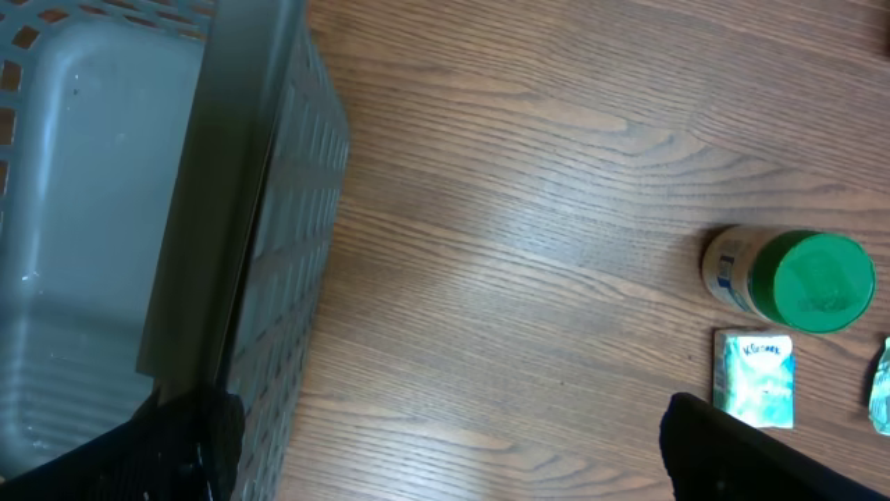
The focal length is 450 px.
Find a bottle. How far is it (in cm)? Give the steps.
Position in the image: (793, 276)
Endpoints: (781, 324), (796, 229)
Apparent size = √((796 − 781)² + (324 − 229)²) = 96 px
True size ≈ 6.3 cm
Distance from the camera = focal length × true size / apparent size = 450 × 6.3 / 96 = 29.5 cm
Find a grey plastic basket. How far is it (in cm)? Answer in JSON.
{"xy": [224, 144], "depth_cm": 9.7}
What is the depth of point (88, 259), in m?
0.36
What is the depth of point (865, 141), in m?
0.36
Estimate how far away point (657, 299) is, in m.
0.38
